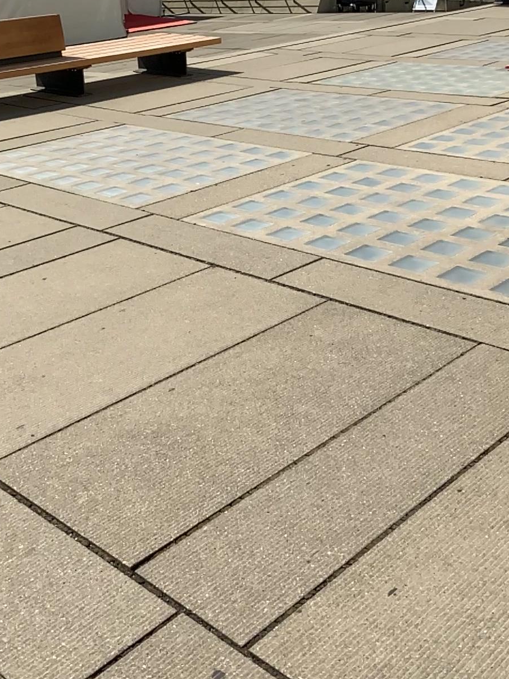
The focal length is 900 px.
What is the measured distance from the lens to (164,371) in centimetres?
340

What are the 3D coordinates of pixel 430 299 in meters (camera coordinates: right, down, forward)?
(0.77, -0.18, 3.94)

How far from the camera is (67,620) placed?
7.24 feet

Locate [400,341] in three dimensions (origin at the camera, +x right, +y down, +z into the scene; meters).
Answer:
(0.58, 0.01, 3.55)

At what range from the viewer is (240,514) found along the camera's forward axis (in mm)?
2547

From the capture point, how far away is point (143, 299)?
4078 millimetres

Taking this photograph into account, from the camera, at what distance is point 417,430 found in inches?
115

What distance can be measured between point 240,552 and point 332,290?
194 centimetres

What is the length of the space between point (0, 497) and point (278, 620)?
978 millimetres

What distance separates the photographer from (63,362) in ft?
11.5

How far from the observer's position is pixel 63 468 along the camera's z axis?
9.23 feet

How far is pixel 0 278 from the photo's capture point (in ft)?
14.7

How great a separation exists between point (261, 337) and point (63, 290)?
1116 mm

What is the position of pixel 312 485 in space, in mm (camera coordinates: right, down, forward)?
(167, 420, 2660)

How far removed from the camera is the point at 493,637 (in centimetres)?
209
